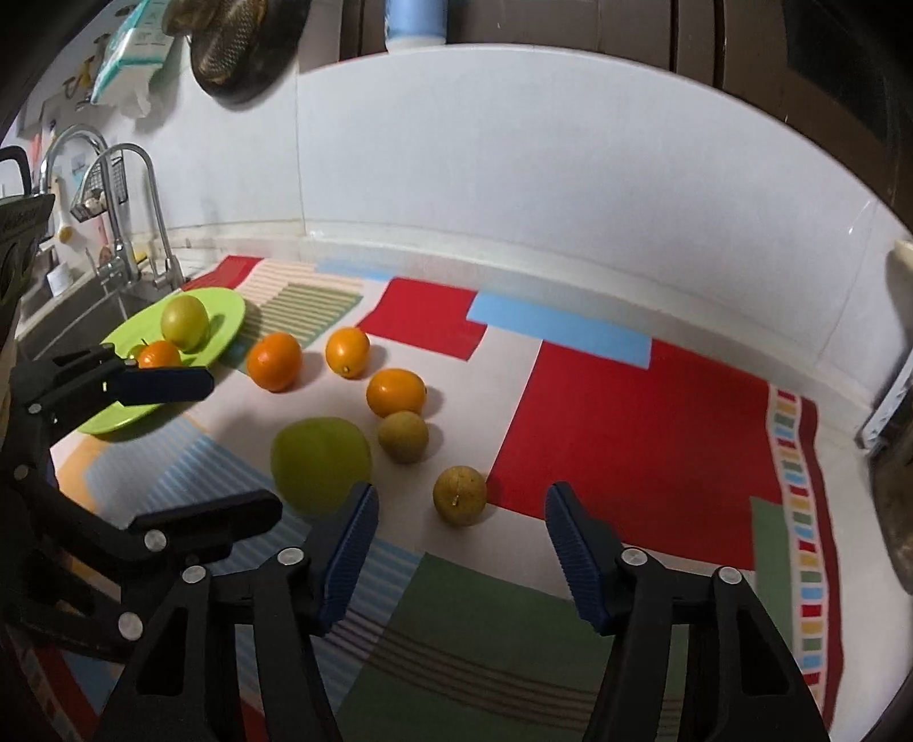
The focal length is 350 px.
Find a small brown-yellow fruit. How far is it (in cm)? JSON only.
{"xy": [461, 493], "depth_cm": 15.3}
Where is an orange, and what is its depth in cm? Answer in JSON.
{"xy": [274, 362], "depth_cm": 20.8}
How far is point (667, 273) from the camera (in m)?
0.252
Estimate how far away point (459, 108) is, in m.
0.226
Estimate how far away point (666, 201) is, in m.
0.215
